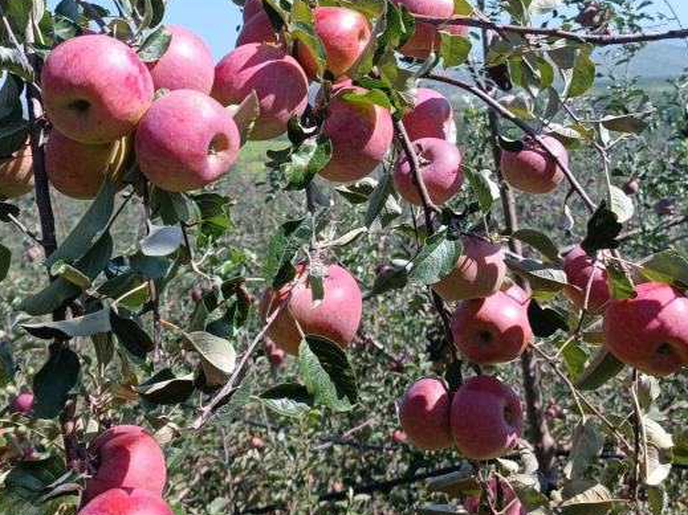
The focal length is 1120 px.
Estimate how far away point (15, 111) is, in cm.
75.9
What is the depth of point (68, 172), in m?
0.745
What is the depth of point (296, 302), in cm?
87.4
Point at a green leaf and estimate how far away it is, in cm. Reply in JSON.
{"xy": [326, 372], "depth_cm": 77.7}
